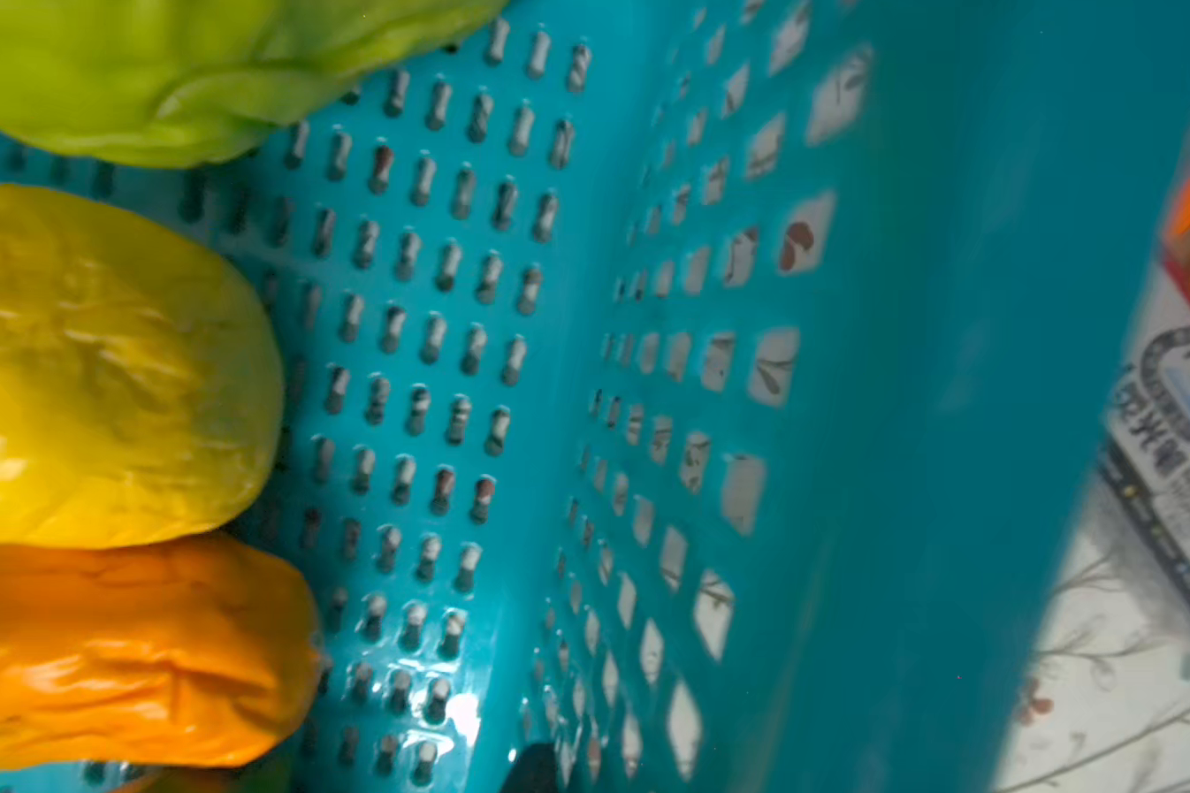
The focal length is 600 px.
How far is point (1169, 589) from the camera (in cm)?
13.5
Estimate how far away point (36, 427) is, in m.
0.09
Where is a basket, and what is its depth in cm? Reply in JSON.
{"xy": [562, 461], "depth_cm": 13.5}
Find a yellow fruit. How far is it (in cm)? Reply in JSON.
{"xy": [56, 373], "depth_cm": 8.6}
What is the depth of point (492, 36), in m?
0.12
